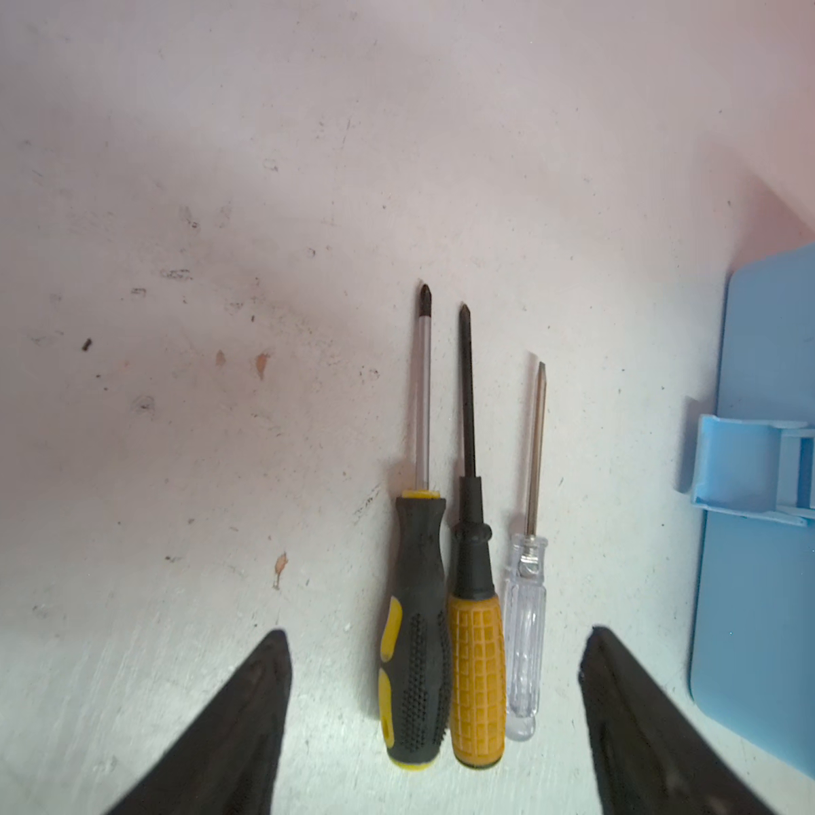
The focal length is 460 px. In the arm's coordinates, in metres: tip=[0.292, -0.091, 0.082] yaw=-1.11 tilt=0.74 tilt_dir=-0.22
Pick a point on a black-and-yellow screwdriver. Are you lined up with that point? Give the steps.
Black-and-yellow screwdriver: pixel (413, 643)
Spot straight below the gripper: (322, 573)
Error right in the picture: about 0.025 m
Error up in the picture: about -0.020 m
Picture right, in the arm's axes = (cos(yaw), sin(yaw)) = (cos(-1.11), sin(-1.11)) = (0.445, -0.896)
Picture up, in the arm's axes = (-sin(yaw), cos(yaw)) = (0.896, 0.445)
Move = error right * picture right + error up * picture up = 0.025 * (0.445, -0.896) + (-0.020) * (0.896, 0.445) = (-0.007, -0.031) m
New position = tip + move = (0.292, -0.091) + (-0.007, -0.031) = (0.285, -0.122) m
Distance to move = sqrt((-0.007)^2 + (-0.031)^2) = 0.032 m
Lined up (within 0.02 m)? 0.032 >= 0.02, so no
